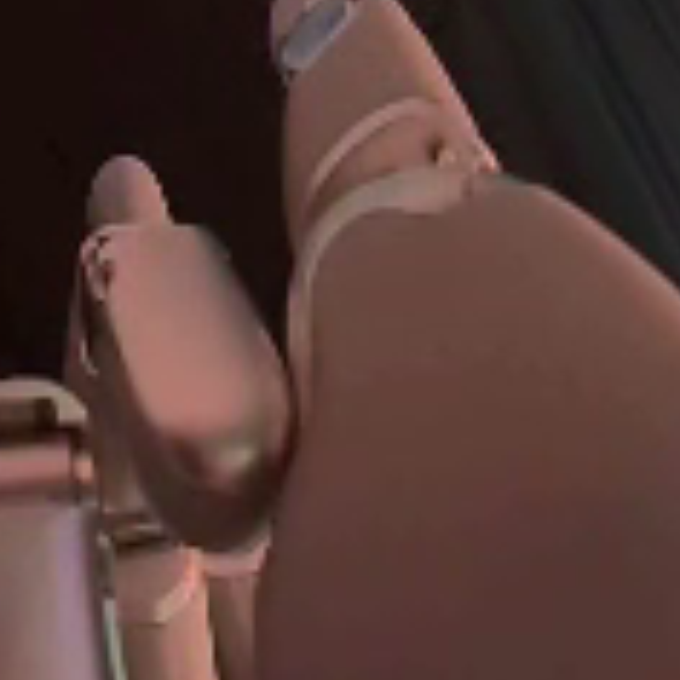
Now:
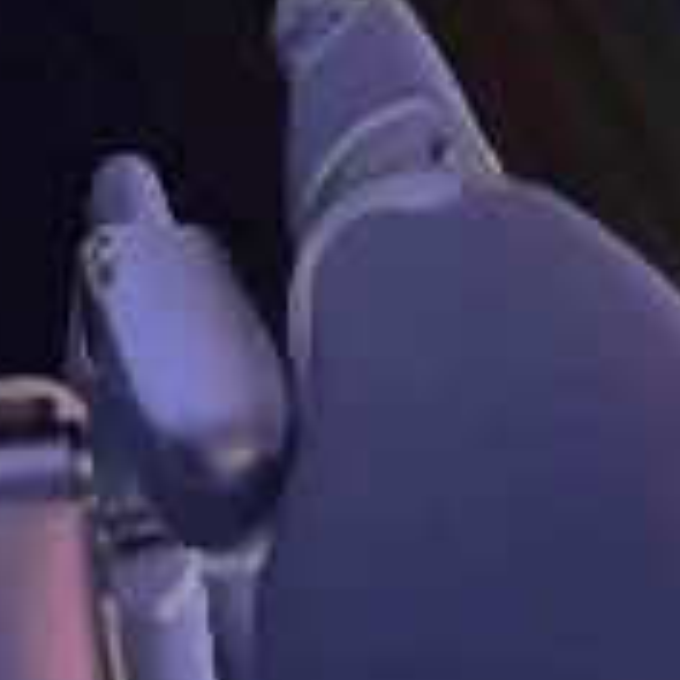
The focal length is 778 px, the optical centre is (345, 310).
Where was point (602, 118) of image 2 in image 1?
[588, 66]
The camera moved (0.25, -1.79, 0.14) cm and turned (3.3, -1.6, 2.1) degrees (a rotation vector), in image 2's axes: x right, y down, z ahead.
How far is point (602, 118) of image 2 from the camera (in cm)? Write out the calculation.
Same point in image 1: (588, 66)
Lens distortion: too large to triangulate
Depth ≈ 171.6 cm
